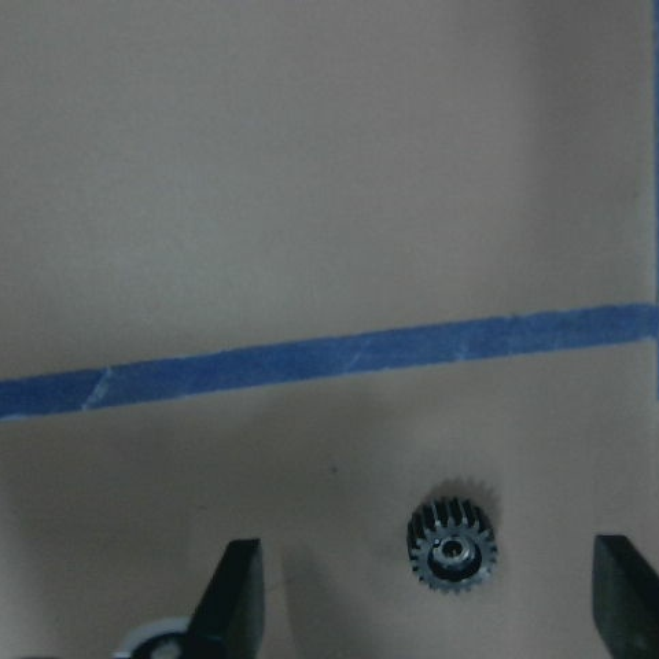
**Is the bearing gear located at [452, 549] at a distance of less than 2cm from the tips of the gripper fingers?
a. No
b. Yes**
b

